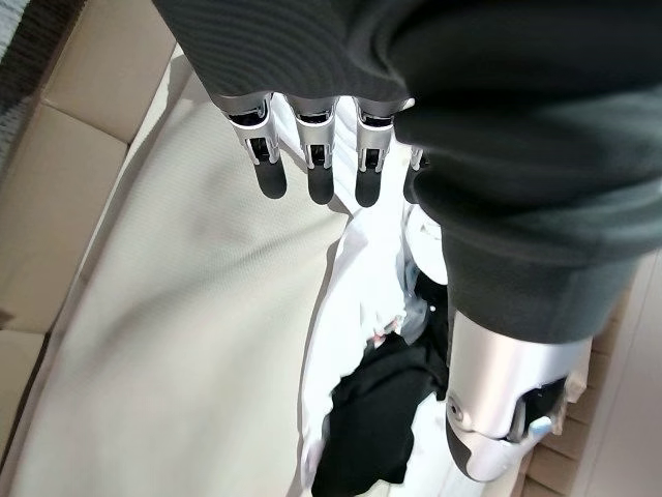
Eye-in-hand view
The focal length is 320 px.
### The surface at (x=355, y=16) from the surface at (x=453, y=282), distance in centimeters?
6.0 cm

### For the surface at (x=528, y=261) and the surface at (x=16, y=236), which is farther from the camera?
the surface at (x=16, y=236)

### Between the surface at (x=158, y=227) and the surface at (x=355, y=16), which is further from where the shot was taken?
the surface at (x=158, y=227)

